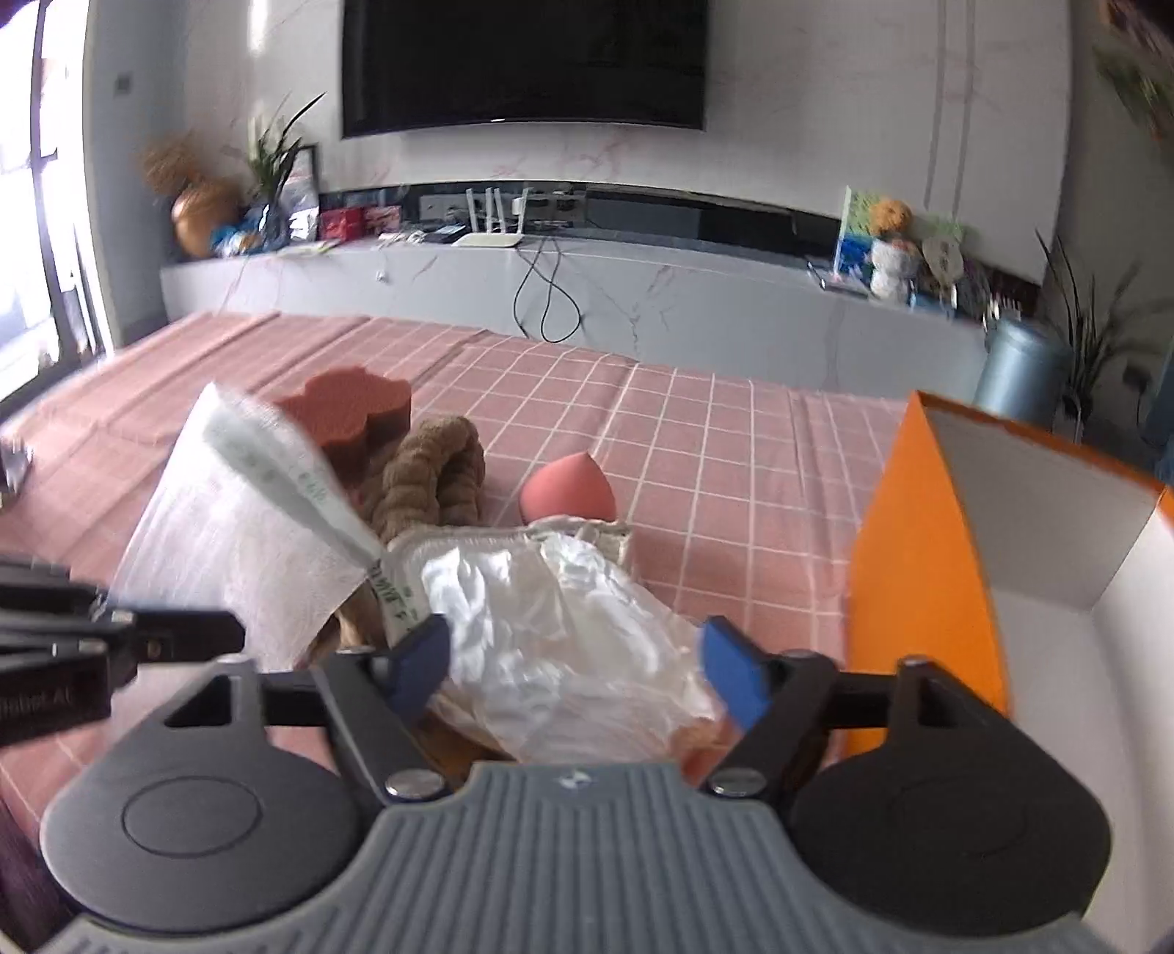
open gripper how much for the small pink egg-shaped sponge located at (572, 485)?
[A] 5.6 cm
[B] 3.4 cm
[C] 2.0 cm
B
how far between the orange box located at (1012, 558) and the small pink egg-shaped sponge located at (572, 485)
[A] 27.5 cm
[B] 8.8 cm
[C] 15.5 cm
[D] 48.8 cm
A
What's the end-to-end length of the small pink egg-shaped sponge located at (572, 485)?
[A] 12.4 cm
[B] 5.0 cm
[C] 19.5 cm
[D] 7.9 cm
B
